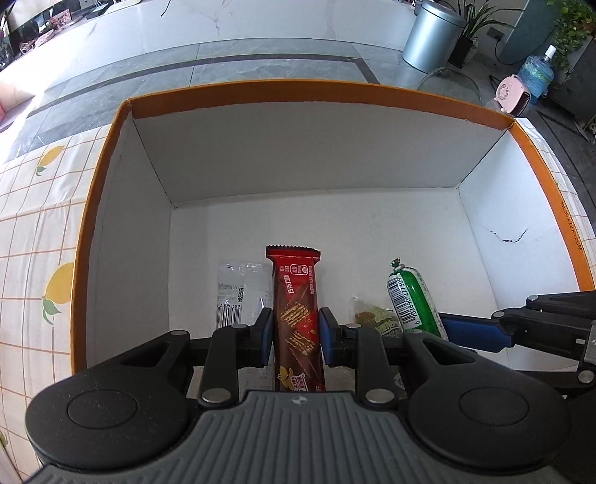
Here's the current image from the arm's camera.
**Question:** Distance, the spot at pixel (x=264, y=118) to the spot at pixel (x=219, y=161) (millimetres)? No need to be exact.
**Answer:** 47 millimetres

**Question:** Distance, the spot at pixel (x=487, y=157) to the spot at pixel (x=329, y=85) (millimetres)? No need to be exact.
**Answer:** 174 millimetres

**Question:** Distance, the spot at pixel (x=154, y=32) to the spot at pixel (x=427, y=316) (millimetres)? No need to be exact.
**Answer:** 1500 millimetres

**Question:** How far away from the viewer does the spot at pixel (x=219, y=161) sit (millimetres)? No need to be exact.
**Answer:** 179 millimetres

**Question:** Quick one: depth of the spot at pixel (x=329, y=85) (millimetres)? No need to be exact.
**Answer:** 137 millimetres

**Question:** Range to the spot at pixel (x=264, y=118) (millimetres)? No need to be exact.
**Answer:** 151 millimetres

